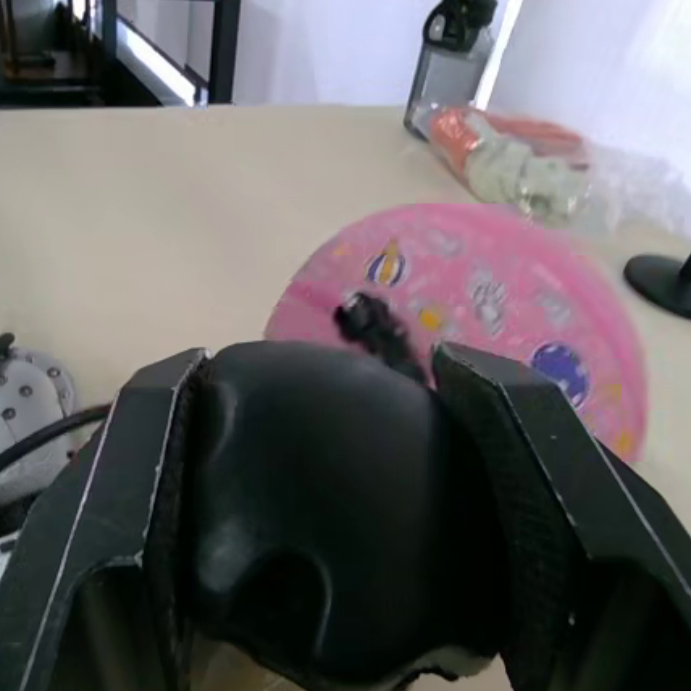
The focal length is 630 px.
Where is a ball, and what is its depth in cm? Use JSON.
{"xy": [480, 305], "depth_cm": 24.9}
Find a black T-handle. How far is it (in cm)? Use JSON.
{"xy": [322, 502], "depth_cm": 6.8}
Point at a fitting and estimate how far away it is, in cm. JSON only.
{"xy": [368, 322], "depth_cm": 22.9}
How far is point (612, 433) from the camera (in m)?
0.26
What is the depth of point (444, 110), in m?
0.77
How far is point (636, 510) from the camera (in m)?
0.06
